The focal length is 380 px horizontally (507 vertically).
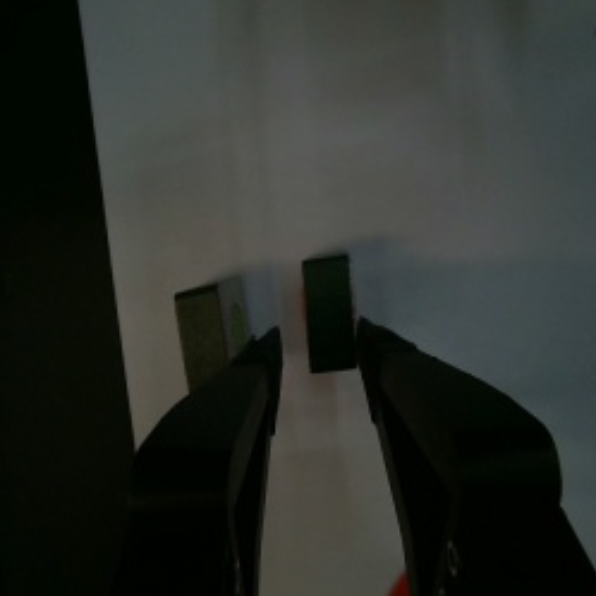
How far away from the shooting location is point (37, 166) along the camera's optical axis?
20.8cm

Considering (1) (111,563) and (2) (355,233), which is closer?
(2) (355,233)

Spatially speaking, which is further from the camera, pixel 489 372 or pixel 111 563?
pixel 111 563

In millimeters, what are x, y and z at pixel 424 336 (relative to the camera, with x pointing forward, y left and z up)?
(191, -65, -15)

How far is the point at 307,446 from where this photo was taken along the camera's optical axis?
202 mm

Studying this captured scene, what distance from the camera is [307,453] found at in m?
0.203

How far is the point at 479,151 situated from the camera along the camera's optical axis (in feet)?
0.596

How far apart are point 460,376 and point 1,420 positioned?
0.842ft

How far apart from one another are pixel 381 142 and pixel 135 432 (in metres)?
0.180

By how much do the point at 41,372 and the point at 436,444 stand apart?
226 mm

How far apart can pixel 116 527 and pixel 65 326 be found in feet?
0.305

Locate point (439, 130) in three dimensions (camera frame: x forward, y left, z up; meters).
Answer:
(0.183, -0.070, 0.062)

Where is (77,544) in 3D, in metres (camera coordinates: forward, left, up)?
(0.223, 0.132, -0.111)

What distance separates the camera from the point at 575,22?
0.173 m

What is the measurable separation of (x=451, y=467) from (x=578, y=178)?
0.162 m

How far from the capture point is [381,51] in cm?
18.3

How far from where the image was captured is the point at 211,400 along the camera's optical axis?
9.2 centimetres

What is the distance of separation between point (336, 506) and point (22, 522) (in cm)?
19.1

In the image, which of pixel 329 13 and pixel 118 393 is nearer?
pixel 329 13

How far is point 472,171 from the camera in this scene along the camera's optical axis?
183 millimetres

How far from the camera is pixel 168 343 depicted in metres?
0.207
